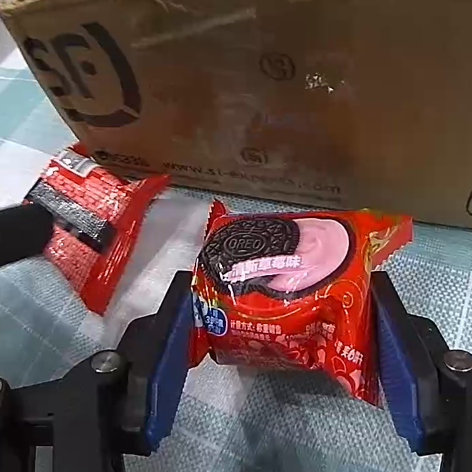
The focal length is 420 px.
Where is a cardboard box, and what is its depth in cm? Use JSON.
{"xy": [437, 104], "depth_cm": 11.0}
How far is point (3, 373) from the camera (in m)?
0.153
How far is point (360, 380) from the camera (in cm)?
9.7
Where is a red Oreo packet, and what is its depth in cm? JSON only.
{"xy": [282, 297], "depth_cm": 10.4}
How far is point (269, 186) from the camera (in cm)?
17.0
